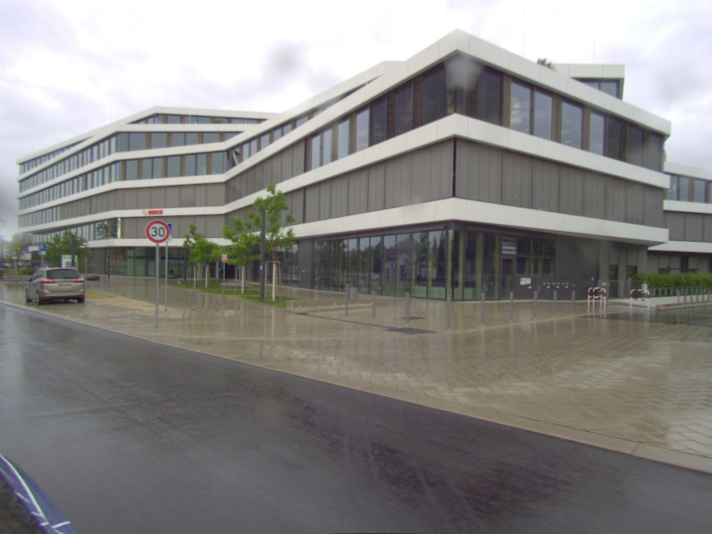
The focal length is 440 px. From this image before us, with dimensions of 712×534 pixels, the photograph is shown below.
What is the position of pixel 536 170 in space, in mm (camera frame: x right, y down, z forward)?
(10911, -5655, 26358)

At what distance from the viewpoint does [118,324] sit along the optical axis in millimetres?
13444

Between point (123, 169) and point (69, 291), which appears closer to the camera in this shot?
point (69, 291)

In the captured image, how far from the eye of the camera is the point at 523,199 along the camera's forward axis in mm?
25802

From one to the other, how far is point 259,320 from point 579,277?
975 inches

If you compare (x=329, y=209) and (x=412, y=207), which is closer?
(x=412, y=207)

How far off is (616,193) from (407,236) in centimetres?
1694

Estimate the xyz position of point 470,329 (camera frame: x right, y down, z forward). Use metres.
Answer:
(3.13, 1.67, 12.00)

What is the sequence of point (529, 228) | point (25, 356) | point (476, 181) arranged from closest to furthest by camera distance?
point (25, 356)
point (476, 181)
point (529, 228)

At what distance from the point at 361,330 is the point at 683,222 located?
50.2m

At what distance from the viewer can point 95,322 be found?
14402 millimetres

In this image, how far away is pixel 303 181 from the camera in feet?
125

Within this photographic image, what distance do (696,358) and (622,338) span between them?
2517 millimetres

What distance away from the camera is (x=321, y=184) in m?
35.7

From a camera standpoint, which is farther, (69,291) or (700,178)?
(700,178)

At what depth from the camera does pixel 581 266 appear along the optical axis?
25.5 metres

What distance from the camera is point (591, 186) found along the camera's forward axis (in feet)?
96.2

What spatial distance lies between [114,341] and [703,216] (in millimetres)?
57932

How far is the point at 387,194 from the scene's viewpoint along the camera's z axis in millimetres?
28148

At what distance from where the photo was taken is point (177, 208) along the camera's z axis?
6409 centimetres

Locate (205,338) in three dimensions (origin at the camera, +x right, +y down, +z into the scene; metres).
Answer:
(-3.38, 1.58, 10.21)

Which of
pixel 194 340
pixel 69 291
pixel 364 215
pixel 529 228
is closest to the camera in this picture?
pixel 194 340

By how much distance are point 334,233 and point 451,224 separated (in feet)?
39.3
